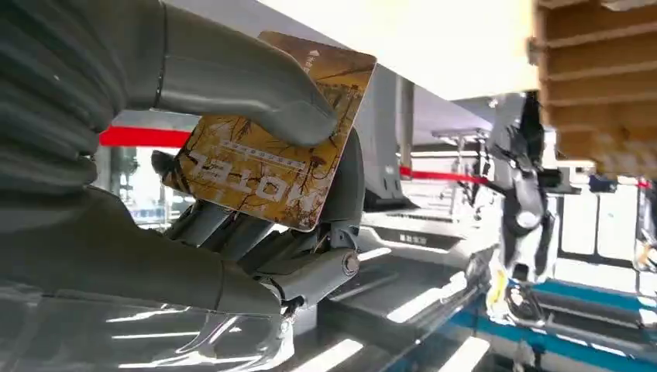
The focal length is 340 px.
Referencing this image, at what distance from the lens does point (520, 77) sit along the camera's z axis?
0.502 m

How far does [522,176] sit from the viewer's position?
5.526ft

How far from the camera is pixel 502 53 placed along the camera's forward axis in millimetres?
417

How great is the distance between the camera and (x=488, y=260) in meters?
5.221

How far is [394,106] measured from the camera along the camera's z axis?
60.57 inches

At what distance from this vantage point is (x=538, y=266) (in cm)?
171.7

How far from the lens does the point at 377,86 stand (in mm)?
1439

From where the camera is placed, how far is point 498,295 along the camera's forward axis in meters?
1.952
